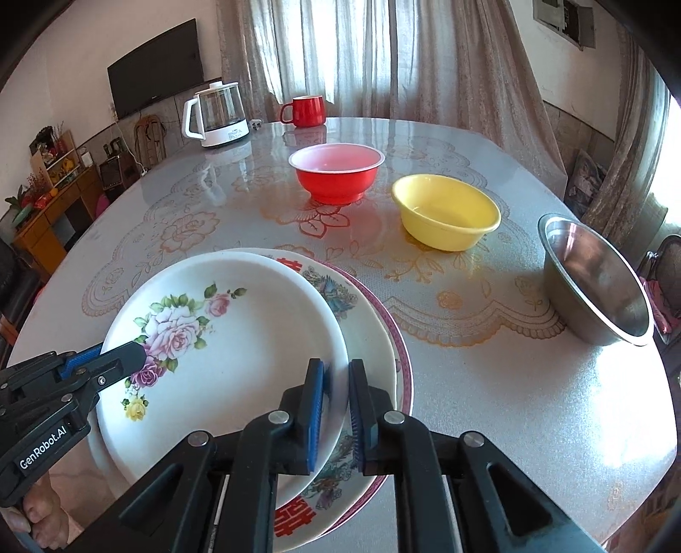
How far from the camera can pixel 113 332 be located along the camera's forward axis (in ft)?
0.394

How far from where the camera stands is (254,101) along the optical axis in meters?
1.402

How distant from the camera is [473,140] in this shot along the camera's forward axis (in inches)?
21.50

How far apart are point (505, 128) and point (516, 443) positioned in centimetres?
179.8

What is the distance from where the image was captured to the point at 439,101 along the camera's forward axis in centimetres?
121.6

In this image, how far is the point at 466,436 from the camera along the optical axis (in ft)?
0.209

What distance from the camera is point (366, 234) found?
0.261 meters

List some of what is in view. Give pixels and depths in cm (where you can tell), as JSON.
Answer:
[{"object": "red bowl", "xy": [336, 172], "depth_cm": 24.8}, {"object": "printed plate", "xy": [370, 340], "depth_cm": 13.7}, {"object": "rose plate", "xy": [238, 323], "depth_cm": 15.4}, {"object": "steel bowl", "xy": [596, 277]}]

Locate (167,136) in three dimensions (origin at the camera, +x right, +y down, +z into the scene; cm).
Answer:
(-140.6, -135.5, 156.7)

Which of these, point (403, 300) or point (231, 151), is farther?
point (231, 151)

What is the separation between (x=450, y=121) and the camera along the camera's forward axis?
4.238 ft

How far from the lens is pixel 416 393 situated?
6.08 inches

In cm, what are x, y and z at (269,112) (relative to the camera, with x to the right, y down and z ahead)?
(-46.0, -130.0, 147.8)

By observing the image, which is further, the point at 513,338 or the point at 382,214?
the point at 382,214

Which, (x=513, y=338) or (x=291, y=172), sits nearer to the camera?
(x=513, y=338)

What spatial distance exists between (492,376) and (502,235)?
19.1cm

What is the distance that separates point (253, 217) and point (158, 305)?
0.180 metres

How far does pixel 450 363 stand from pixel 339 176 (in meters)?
0.207
